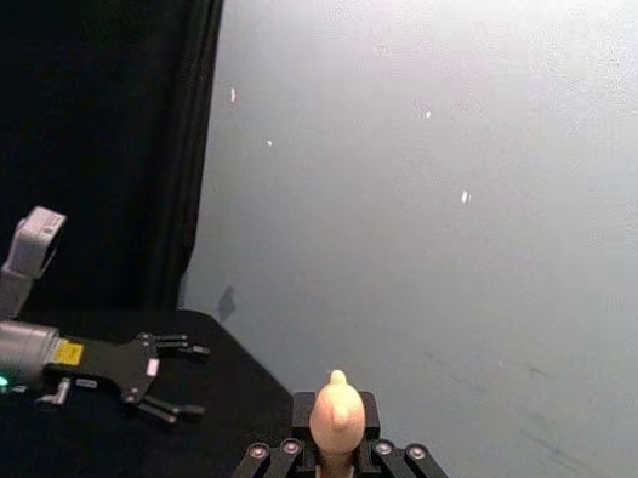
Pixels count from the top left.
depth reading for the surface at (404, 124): 597 mm
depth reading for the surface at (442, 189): 546 mm
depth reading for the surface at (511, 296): 470 mm
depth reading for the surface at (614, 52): 410 mm
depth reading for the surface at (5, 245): 924 mm
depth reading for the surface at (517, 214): 471 mm
